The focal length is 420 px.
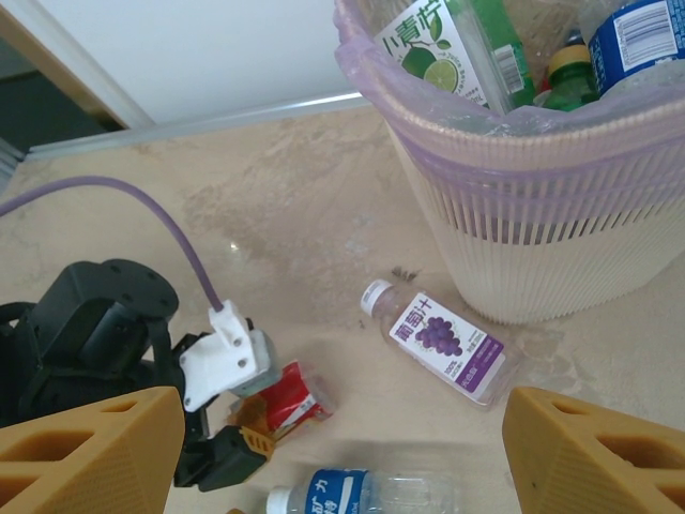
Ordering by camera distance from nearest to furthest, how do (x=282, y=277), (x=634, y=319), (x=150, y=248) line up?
(x=634, y=319) → (x=282, y=277) → (x=150, y=248)

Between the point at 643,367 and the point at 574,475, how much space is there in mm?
379

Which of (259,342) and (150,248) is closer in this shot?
(259,342)

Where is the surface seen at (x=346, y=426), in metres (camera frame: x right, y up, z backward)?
(0.006, -0.172, -0.420)

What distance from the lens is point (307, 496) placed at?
0.34m

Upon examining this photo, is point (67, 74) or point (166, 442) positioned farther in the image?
point (67, 74)

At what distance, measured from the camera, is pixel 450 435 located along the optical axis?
0.39 metres

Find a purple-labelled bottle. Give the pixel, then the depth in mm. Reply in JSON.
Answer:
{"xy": [443, 344], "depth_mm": 386}

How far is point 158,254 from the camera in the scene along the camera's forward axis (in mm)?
608

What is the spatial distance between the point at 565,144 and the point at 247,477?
0.35 meters

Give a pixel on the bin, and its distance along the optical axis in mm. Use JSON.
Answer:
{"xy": [535, 245], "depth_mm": 251}

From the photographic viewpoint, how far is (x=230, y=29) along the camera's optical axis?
2.096ft

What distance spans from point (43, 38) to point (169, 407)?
2.778ft

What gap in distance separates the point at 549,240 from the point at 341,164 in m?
0.37

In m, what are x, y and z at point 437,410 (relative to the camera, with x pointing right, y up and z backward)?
(0.093, -0.149, -0.400)

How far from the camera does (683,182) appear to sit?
19.1 centimetres

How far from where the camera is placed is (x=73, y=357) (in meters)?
0.26

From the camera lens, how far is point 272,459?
1.403 ft

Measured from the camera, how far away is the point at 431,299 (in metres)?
0.41
